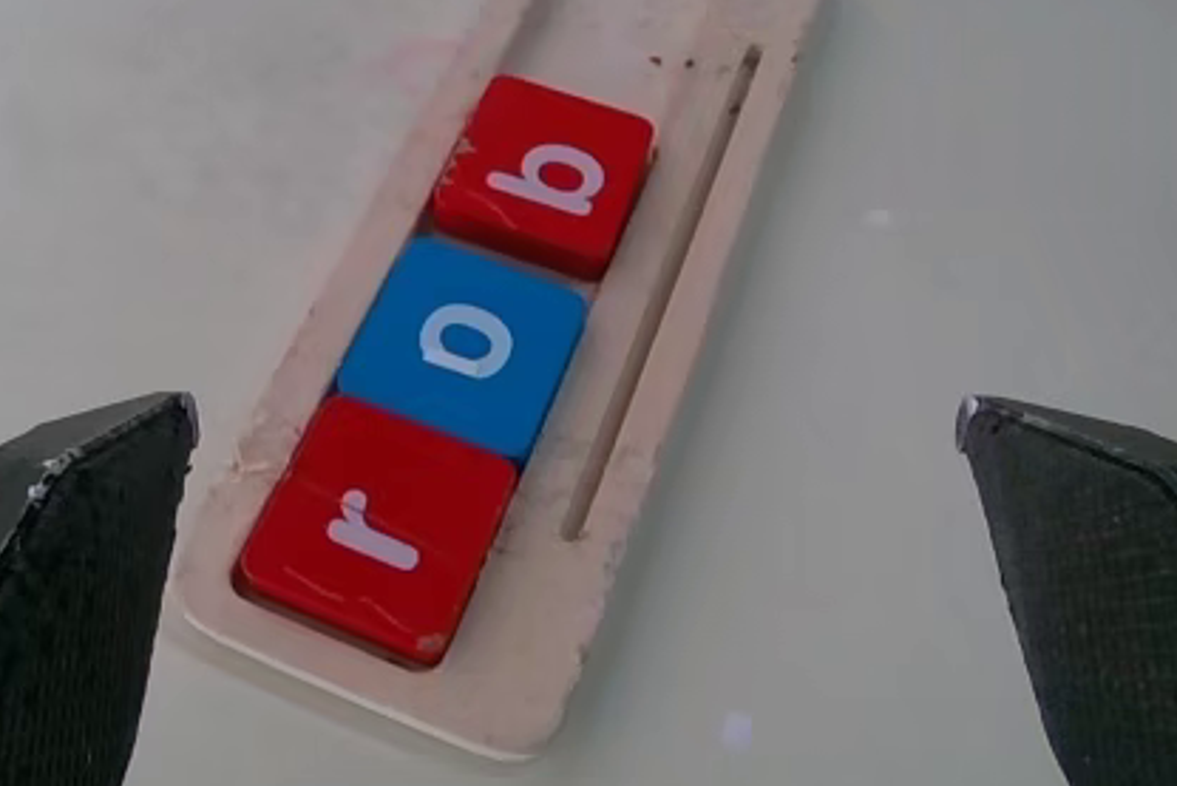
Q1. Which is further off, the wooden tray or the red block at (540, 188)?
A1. the wooden tray

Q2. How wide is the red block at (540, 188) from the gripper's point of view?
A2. 3.2 centimetres

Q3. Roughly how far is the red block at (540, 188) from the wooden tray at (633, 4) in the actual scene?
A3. 5.8 centimetres

